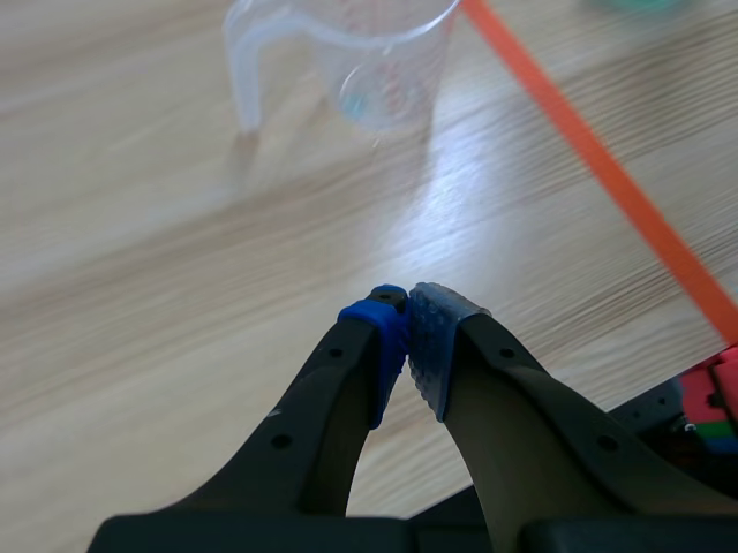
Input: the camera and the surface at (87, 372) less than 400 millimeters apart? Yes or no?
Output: Yes
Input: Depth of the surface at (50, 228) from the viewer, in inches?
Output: 11 inches
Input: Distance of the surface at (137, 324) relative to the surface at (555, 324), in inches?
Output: 9 inches
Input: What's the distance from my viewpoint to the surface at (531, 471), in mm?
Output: 72 millimeters
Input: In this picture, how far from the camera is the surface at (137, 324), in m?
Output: 0.25 meters
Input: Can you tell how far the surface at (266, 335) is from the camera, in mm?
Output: 248 millimeters
